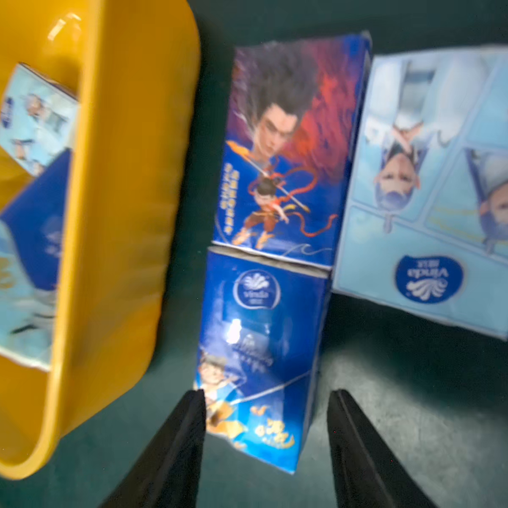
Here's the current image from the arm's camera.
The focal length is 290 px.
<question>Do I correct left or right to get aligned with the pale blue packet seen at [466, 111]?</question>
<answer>Right.</answer>
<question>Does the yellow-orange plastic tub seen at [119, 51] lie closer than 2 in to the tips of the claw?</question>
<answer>No.</answer>
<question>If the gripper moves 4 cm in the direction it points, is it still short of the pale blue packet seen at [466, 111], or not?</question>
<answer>No.</answer>
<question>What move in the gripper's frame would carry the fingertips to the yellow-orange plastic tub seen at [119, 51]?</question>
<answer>2.0 in to the left; 4.0 in up; 2.4 in forward.</answer>
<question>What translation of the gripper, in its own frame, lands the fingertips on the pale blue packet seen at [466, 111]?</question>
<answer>2.4 in to the right; 3.3 in up; 1.2 in forward.</answer>
